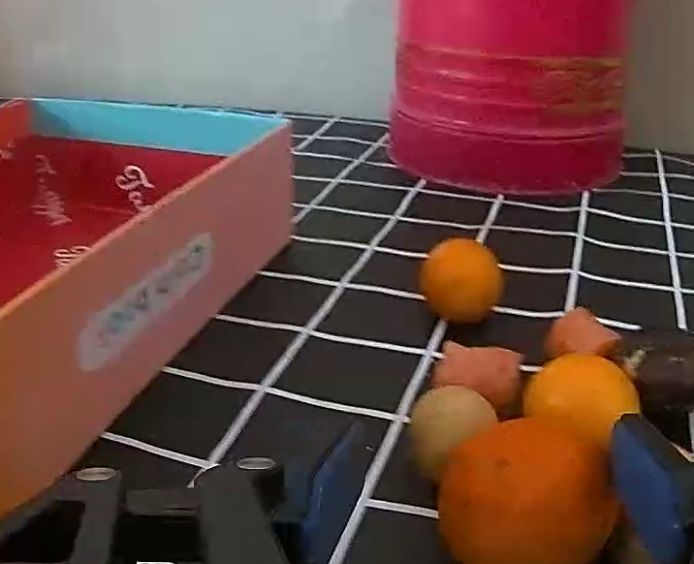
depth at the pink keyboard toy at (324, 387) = No pink keyboard toy visible.
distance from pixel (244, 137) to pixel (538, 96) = 159 mm.
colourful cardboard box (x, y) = (5, 268)
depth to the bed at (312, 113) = No bed in this image.
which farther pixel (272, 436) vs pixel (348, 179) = Pixel (348, 179).
